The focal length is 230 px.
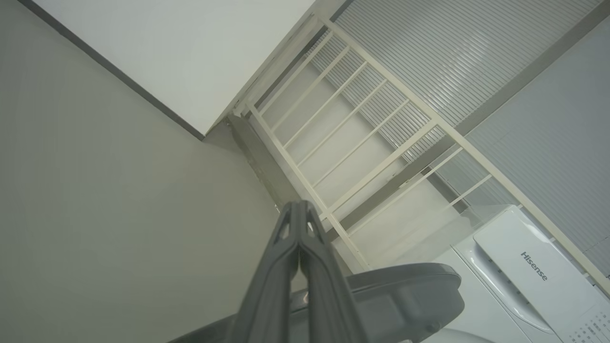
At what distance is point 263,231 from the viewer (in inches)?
43.74

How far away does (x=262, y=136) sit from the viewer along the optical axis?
5.234 ft

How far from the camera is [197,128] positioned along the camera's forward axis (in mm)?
1261

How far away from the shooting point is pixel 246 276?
85.9 cm
